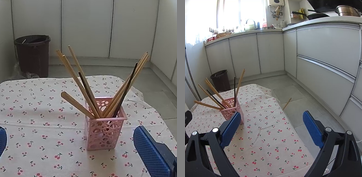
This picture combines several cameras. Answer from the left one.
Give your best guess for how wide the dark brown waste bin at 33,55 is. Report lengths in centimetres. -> It's about 22.1 centimetres across.
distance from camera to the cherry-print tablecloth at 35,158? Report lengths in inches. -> It's 12.4 inches away.
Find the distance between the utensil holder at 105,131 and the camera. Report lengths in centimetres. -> 30.6 centimetres, roughly.
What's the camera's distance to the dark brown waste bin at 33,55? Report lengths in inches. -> Looks like 39.8 inches.
